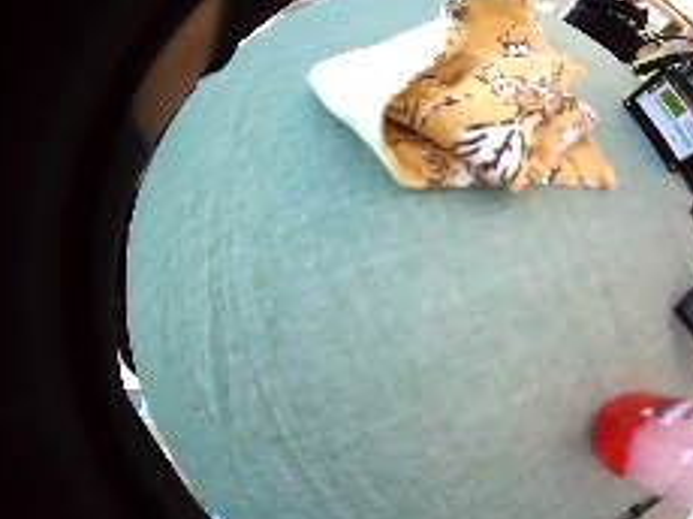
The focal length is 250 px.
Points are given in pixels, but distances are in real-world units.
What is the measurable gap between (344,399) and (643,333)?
0.703ft

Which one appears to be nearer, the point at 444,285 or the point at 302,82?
the point at 444,285

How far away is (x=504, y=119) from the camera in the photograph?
0.322 feet

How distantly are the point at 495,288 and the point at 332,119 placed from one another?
15.9 centimetres

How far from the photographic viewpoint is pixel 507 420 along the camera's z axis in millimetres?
96

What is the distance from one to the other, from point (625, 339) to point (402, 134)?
0.686ft

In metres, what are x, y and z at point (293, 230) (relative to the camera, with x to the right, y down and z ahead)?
(-0.032, -0.016, 0.148)

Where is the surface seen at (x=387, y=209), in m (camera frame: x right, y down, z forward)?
(0.022, -0.028, 0.139)

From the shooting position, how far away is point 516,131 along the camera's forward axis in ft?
0.32

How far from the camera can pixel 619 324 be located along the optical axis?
85 millimetres

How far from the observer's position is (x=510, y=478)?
8.5cm

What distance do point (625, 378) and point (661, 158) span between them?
11.80 inches

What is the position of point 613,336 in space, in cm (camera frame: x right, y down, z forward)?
(16.3, 5.4, 8.5)

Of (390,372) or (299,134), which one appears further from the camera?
(299,134)

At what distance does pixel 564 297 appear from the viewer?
0.10 metres

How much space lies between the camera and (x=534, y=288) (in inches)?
4.28

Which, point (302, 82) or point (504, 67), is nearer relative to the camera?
point (504, 67)

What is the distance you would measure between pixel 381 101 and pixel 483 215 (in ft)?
0.29

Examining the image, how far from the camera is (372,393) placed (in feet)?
0.39

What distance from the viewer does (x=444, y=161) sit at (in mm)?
130

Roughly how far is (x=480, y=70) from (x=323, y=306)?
173mm
